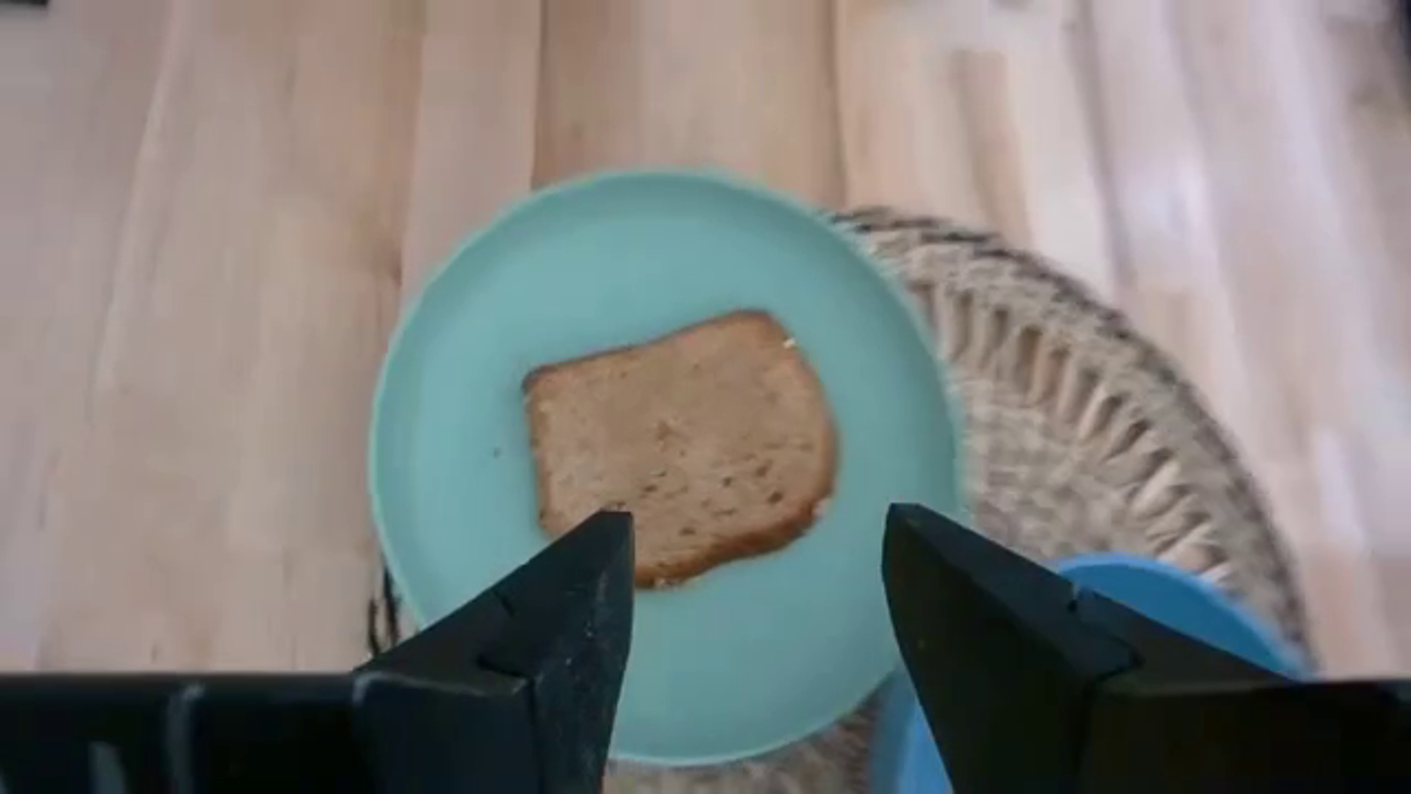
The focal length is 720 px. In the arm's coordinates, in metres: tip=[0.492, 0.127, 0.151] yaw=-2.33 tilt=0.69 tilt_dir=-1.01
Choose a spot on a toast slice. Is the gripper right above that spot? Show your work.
Toast slice: pixel (686, 448)
Spot straight below the gripper: (648, 577)
Gap right in the picture: about 0.012 m
Gap up in the picture: about 0.043 m
Picture right, in the arm's axes = (cos(yaw), sin(yaw)) = (cos(-2.33), sin(-2.33)) = (-0.688, -0.725)
Picture up, in the arm's axes = (-sin(yaw), cos(yaw)) = (0.725, -0.688)
Move = gap right * picture right + gap up * picture up = 0.012 * (-0.688, -0.725) + 0.043 * (0.725, -0.688) = (0.023, -0.038) m
Goal = tip + move = (0.492, 0.127) + (0.023, -0.038) = (0.515, 0.089) m
Length of the move = sqrt(0.023^2 + (-0.038)^2) = 0.044 m
Lined up (within 0.02 m)? 0.044 >= 0.02, so no
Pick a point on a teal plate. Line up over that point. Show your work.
Teal plate: pixel (461, 420)
Spot straight below the gripper: (648, 577)
Gap right in the picture: about -0.062 m
Gap up in the picture: about 0.048 m
Picture right, in the arm's axes = (cos(yaw), sin(yaw)) = (cos(-2.33), sin(-2.33)) = (-0.688, -0.725)
Picture up, in the arm's axes = (-sin(yaw), cos(yaw)) = (0.725, -0.688)
Move = gap right * picture right + gap up * picture up = -0.062 * (-0.688, -0.725) + 0.048 * (0.725, -0.688) = (0.077, 0.012) m
Goal = tip + move = (0.492, 0.127) + (0.077, 0.012) = (0.569, 0.139) m
Length of the move = sqrt(0.077^2 + 0.012^2) = 0.078 m
Lined up to begin with (within 0.02 m)? 0.078 >= 0.02, so no
